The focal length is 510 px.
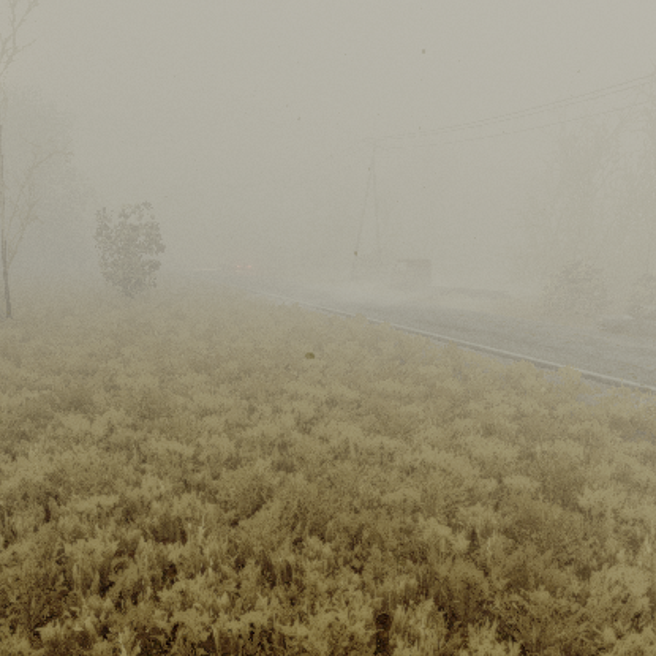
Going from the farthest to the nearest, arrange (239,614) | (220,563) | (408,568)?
(408,568) → (220,563) → (239,614)

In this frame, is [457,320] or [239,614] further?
[457,320]

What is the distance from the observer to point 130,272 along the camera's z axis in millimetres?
24741

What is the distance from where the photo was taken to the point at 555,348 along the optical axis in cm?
1606

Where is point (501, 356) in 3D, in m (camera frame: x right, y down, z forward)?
(5.24, 0.91, 15.49)

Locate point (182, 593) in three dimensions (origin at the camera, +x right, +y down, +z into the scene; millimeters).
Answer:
(-1331, 2430, 4405)

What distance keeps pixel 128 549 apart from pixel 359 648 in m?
2.83

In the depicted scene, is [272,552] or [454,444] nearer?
[272,552]

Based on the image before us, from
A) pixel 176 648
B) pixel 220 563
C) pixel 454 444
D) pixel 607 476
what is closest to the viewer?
pixel 176 648

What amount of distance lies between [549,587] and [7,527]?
5.63 metres

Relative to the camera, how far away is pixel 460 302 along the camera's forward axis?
97.7 ft

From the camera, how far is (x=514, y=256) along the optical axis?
109 feet

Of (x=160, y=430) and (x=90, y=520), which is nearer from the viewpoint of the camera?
(x=90, y=520)

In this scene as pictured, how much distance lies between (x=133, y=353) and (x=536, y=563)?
38.4ft

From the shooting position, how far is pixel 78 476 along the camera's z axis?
5775 millimetres

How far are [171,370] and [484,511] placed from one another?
848cm

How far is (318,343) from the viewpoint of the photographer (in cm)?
1597

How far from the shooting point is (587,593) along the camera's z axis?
454cm

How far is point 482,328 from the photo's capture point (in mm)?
19721

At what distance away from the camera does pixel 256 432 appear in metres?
7.51

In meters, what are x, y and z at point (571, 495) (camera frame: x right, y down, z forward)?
(3.11, 2.17, 6.47)
